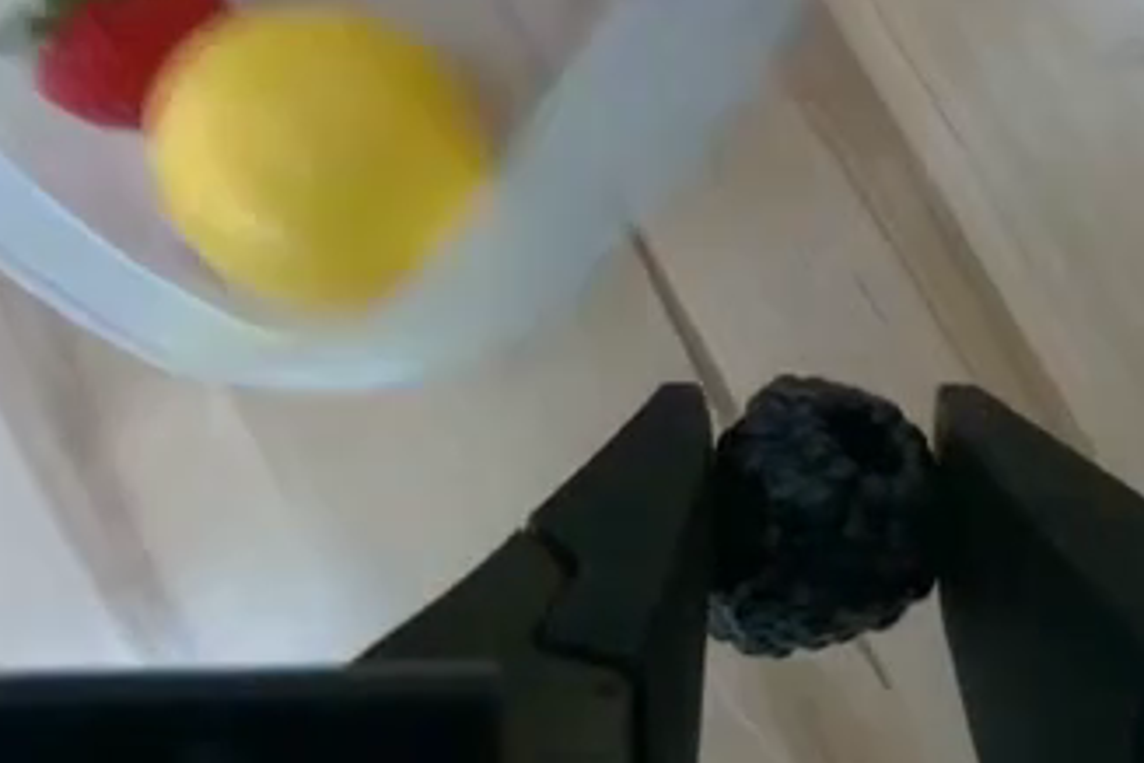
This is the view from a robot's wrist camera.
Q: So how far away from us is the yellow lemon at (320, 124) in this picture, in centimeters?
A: Looks like 16.3 centimeters.
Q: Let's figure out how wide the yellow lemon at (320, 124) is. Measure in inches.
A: About 1.8 inches across.
